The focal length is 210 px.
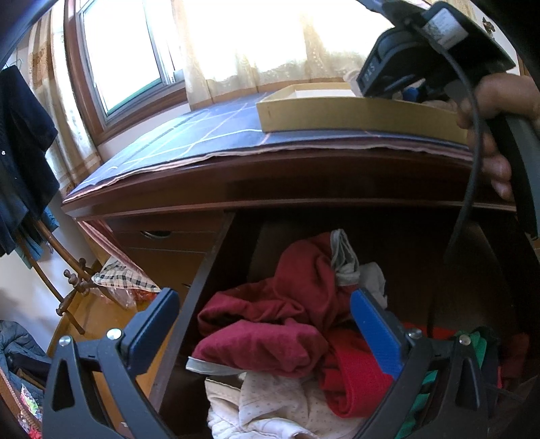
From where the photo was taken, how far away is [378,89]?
0.121m

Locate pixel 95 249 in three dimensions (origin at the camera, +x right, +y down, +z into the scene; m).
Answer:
(-1.214, 0.133, 1.112)

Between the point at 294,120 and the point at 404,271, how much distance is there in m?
0.209

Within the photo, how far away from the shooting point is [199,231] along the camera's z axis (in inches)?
11.07

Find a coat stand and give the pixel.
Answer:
(74, 287)

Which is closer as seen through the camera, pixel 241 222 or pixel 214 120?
pixel 241 222

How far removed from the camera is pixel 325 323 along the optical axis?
0.433ft

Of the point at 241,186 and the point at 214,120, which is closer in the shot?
the point at 241,186

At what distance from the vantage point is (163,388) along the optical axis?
0.094m

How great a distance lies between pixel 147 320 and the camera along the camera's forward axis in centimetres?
7.0

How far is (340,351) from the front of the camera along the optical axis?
0.119m

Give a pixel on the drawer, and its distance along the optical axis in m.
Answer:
[206,269], 0.166 m

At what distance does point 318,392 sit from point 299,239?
0.651 feet

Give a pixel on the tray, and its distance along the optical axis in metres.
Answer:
(337, 114), 0.150 metres

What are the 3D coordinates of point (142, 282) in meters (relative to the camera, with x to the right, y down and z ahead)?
(-0.578, 0.246, 0.834)

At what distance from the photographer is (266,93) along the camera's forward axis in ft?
1.709

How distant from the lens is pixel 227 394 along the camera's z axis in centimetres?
11.1

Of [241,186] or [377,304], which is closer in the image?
[377,304]

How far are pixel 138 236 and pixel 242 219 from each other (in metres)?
0.237

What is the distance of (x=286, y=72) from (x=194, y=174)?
1.926ft
